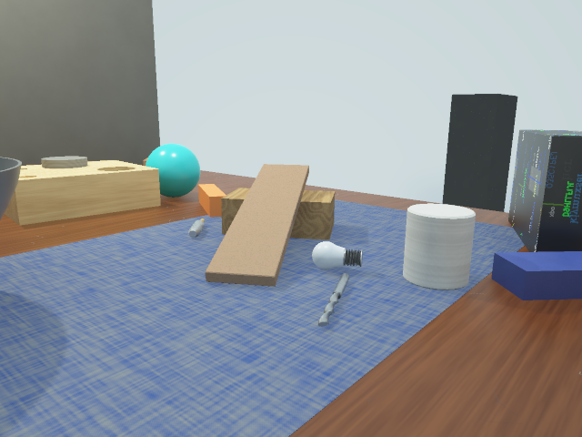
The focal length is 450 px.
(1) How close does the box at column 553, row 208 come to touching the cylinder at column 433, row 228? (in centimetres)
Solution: 7.3 centimetres.
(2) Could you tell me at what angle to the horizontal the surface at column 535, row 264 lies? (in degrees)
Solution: 0°.
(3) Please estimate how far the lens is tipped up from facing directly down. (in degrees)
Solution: 77°.
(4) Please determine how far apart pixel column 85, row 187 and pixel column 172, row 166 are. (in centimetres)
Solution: 10.6 centimetres.
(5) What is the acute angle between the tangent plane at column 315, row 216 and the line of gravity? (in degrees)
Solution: 0°.
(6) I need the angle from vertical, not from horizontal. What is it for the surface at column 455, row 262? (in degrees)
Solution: 0°.
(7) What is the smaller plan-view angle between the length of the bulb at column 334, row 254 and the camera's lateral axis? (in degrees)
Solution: 13°.
